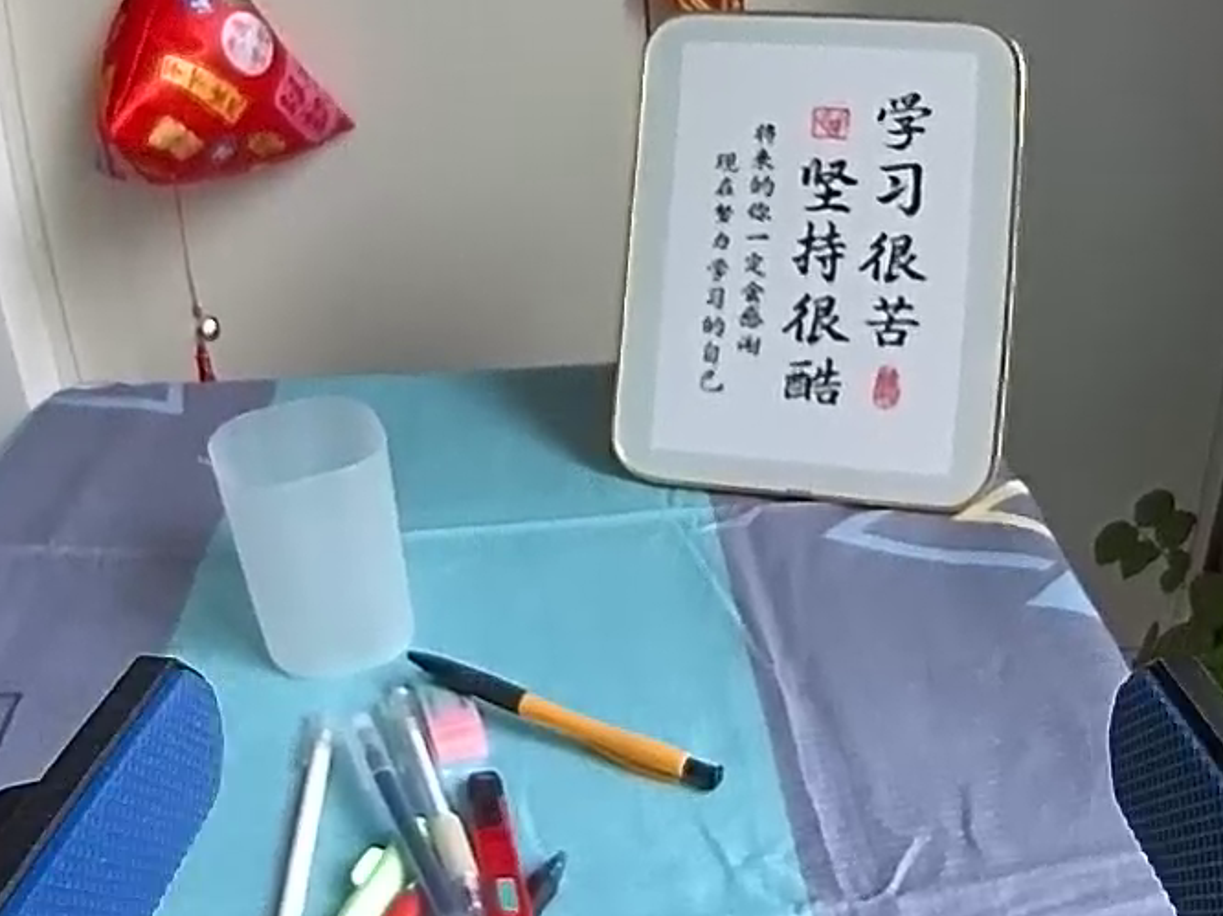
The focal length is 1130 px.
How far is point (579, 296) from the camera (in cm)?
90.6
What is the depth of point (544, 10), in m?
0.811
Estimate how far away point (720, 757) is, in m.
0.399
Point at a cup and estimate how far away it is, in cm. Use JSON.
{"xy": [309, 542], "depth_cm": 41.2}
